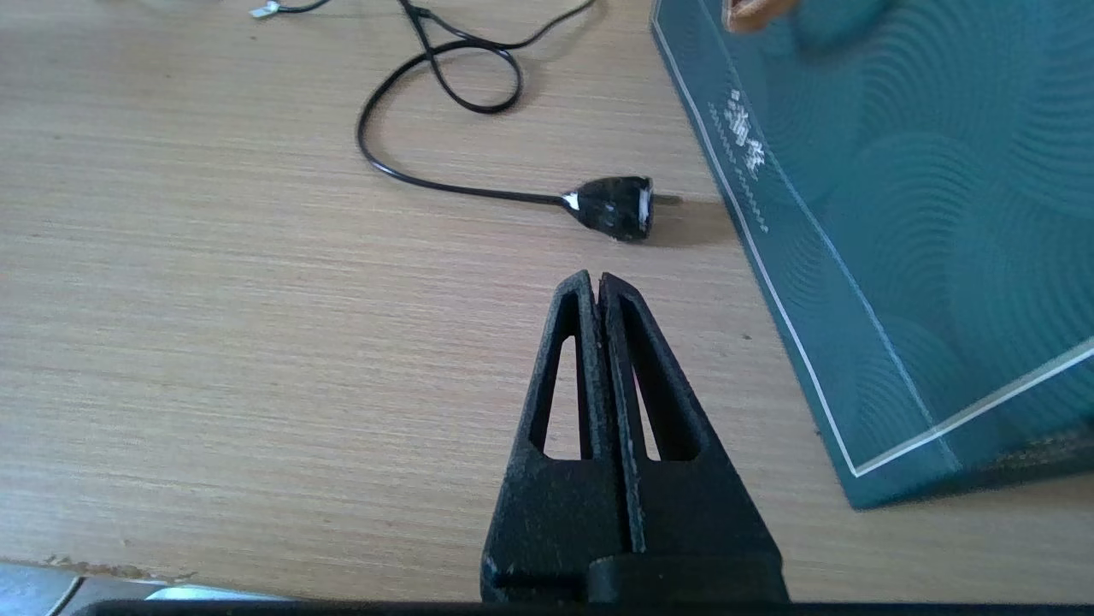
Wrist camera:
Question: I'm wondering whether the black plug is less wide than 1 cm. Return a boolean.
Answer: False

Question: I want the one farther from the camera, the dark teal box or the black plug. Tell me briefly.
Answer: That would be the black plug.

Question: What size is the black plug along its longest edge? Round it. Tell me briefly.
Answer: 4 cm or so.

